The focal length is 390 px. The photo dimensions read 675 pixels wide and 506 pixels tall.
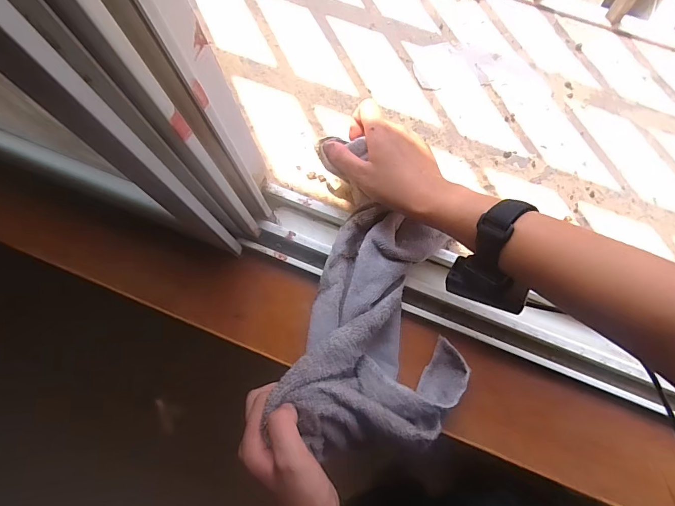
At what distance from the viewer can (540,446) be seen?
0.381 metres

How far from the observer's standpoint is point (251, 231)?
0.425m

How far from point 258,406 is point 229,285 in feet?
0.492

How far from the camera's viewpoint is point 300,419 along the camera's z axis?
1.099 ft

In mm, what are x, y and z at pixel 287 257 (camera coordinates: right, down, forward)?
(-54, 5, 437)

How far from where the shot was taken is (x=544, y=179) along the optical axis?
506mm

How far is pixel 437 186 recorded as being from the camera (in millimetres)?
352

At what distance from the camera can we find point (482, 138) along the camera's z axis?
529 mm

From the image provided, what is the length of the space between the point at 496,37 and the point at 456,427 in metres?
0.553

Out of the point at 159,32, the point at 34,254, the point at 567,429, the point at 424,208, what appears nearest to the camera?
the point at 159,32

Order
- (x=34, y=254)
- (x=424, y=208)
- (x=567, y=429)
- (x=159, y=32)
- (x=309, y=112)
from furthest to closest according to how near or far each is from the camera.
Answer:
(x=309, y=112) → (x=34, y=254) → (x=567, y=429) → (x=424, y=208) → (x=159, y=32)

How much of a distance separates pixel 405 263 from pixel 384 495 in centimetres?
30.6

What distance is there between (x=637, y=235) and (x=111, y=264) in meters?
0.640

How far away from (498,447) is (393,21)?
0.591 metres

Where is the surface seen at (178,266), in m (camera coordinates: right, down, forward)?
(-0.178, 0.015, 0.459)

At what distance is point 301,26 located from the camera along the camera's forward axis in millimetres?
597

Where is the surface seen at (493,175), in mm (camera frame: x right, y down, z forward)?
(208, -103, 508)

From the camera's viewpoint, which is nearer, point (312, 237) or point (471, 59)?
point (312, 237)

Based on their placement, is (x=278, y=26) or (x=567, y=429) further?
(x=278, y=26)

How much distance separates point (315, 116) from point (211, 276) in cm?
25.7

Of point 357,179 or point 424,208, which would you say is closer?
point 424,208

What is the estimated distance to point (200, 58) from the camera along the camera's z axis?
0.279 metres

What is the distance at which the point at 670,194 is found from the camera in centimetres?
49.0
